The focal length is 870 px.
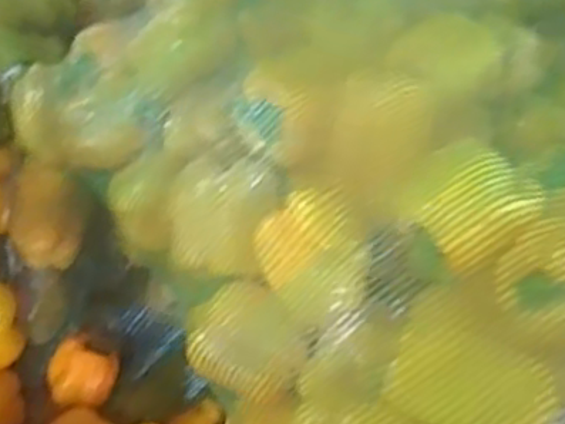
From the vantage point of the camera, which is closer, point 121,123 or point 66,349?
point 121,123

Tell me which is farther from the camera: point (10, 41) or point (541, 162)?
point (10, 41)

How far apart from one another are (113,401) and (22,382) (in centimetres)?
9.3

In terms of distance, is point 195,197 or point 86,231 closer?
point 195,197

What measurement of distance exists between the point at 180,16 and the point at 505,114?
30.8 cm

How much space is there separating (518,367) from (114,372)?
1.499 ft

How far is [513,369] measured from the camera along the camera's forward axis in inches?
22.87

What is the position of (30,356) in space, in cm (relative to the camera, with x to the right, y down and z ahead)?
(-25.7, 14.8, 90.1)

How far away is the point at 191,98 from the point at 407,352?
310mm

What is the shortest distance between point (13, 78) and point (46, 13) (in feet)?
0.791

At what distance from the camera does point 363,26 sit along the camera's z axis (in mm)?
764

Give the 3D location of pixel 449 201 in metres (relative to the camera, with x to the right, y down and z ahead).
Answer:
(0.120, -0.008, 0.623)

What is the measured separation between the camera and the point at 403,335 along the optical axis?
23.56 inches

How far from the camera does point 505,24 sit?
30.00 inches

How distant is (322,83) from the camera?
0.753 metres

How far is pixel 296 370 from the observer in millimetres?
657

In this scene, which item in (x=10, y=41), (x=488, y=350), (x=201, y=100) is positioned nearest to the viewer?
(x=488, y=350)

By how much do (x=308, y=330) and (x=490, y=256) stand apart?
145 millimetres

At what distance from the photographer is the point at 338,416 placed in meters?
0.584

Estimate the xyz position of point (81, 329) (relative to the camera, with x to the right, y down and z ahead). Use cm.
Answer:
(-21.2, 12.5, 93.0)

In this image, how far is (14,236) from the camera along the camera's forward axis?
0.895 meters

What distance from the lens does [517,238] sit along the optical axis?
2.019 ft

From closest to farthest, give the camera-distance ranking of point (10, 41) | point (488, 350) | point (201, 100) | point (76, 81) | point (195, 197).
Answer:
point (488, 350)
point (195, 197)
point (201, 100)
point (76, 81)
point (10, 41)
